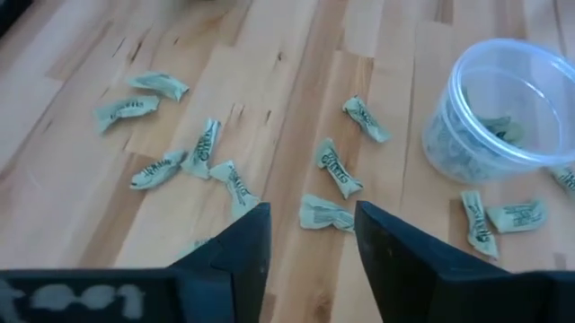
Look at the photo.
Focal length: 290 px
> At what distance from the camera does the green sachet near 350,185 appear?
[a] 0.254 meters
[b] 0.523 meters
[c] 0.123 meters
[a] 0.254 meters
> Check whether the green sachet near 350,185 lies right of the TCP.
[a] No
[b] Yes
[b] Yes
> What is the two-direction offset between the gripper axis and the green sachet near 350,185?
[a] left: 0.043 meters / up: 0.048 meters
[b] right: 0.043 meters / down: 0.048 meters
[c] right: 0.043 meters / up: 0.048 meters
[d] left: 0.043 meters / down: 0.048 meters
[b] right: 0.043 meters / down: 0.048 meters
